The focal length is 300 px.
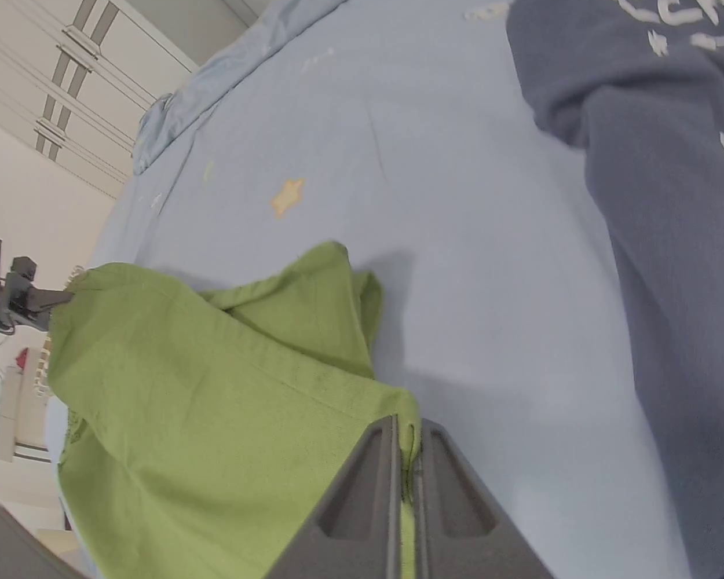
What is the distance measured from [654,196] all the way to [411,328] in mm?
101

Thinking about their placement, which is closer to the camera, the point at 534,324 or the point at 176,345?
the point at 534,324

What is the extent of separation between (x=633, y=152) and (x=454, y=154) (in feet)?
0.288

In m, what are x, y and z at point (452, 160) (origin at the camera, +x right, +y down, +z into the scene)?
(0.046, -0.067, 0.141)

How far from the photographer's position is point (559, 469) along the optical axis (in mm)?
74

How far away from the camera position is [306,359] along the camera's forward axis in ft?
0.396

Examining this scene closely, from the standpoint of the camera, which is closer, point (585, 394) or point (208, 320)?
point (585, 394)

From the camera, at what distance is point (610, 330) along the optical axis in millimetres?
78

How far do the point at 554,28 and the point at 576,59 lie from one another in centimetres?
4.5

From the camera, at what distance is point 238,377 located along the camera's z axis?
0.461 feet

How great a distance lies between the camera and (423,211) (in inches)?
5.53

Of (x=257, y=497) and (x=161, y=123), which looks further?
(x=161, y=123)

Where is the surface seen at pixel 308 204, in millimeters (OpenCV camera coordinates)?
(-37, -56, 197)

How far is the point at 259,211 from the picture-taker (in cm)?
23.3

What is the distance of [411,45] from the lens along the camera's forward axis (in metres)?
0.211

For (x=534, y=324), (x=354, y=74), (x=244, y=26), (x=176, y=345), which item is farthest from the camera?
(x=244, y=26)

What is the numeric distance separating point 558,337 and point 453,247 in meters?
0.057

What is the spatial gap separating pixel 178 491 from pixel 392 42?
38.3 centimetres

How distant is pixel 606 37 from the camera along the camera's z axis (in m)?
0.094

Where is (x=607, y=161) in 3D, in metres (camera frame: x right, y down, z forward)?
(0.082, -0.043, 0.076)

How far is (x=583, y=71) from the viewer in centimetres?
9.2

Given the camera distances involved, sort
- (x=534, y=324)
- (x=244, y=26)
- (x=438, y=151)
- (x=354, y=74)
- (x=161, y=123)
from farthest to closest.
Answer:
(x=244, y=26) > (x=161, y=123) > (x=354, y=74) > (x=438, y=151) > (x=534, y=324)

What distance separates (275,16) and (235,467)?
0.709 meters
